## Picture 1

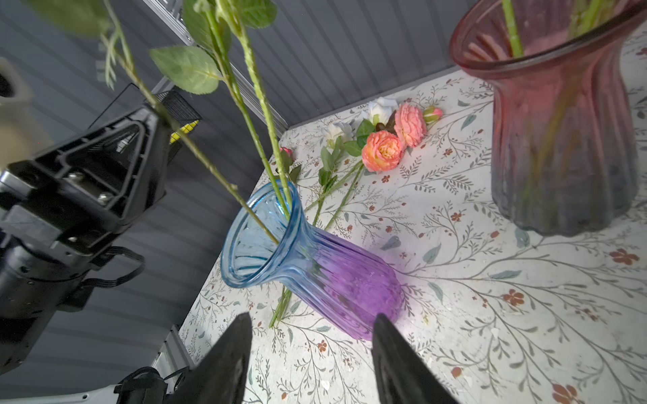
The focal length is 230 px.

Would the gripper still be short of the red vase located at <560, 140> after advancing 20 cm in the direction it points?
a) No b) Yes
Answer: a
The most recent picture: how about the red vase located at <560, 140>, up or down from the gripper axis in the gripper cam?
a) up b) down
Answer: a
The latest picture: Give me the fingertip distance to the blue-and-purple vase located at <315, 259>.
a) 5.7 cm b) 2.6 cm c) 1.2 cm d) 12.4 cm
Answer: d
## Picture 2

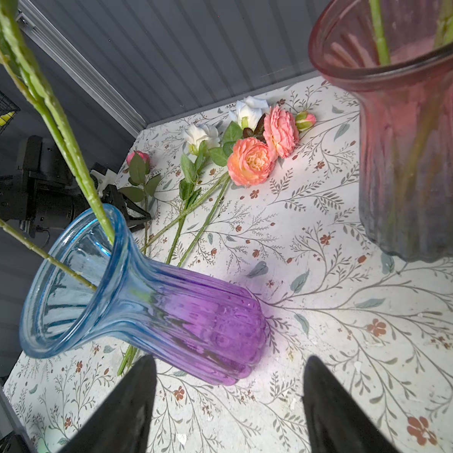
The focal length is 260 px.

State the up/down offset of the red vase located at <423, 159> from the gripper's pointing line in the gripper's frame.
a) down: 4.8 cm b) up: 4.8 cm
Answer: b
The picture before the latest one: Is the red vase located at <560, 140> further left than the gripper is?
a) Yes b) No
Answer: b
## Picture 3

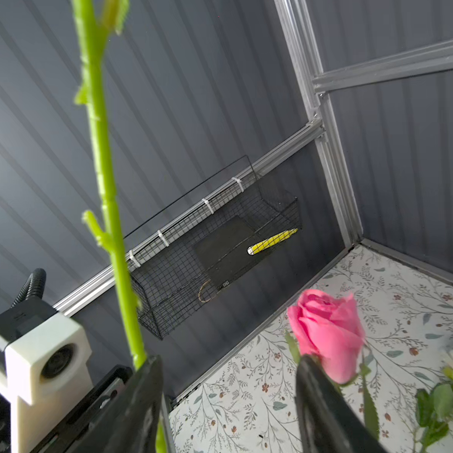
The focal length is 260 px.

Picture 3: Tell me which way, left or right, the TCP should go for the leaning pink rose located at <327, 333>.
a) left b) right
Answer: b
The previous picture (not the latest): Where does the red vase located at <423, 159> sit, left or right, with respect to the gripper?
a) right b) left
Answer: a
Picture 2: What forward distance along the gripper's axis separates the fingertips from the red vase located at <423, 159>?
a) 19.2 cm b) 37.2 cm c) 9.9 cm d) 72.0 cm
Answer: c
